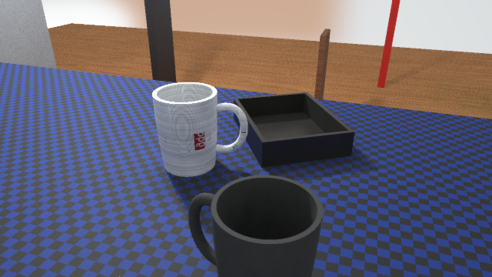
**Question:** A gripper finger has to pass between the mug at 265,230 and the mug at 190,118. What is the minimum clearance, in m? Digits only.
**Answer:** 0.148

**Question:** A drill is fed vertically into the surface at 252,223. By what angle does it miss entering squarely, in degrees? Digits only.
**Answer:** 86

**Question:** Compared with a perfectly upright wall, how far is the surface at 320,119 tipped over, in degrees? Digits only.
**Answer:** 0

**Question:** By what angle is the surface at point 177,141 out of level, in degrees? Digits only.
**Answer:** 87

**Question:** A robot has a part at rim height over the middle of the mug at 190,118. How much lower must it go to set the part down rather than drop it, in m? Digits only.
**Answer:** 0.096

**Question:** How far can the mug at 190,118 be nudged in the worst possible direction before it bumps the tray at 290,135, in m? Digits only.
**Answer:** 0.019

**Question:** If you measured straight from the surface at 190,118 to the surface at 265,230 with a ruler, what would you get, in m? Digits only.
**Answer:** 0.181

